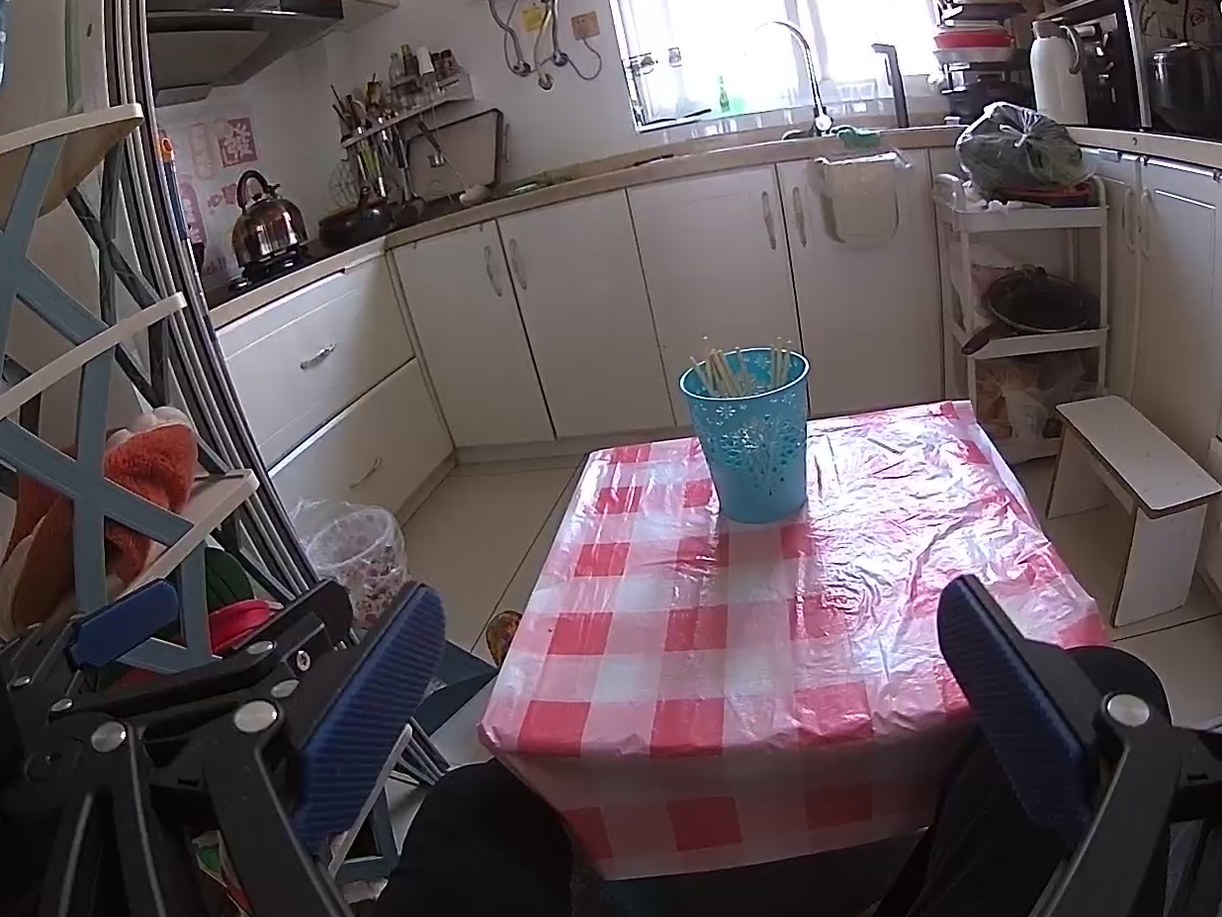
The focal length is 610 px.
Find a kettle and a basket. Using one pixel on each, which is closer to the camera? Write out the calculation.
Kettle: at (272, 229), depth ≈ 136.3 cm
Basket: at (754, 439), depth ≈ 60.1 cm
Compare the depths: 60.1 < 136.3
Answer: basket
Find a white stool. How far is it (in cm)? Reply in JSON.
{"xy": [1112, 448], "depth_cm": 87.9}
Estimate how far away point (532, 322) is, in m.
1.625
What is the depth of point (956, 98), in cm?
150.5
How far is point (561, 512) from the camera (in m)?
1.556
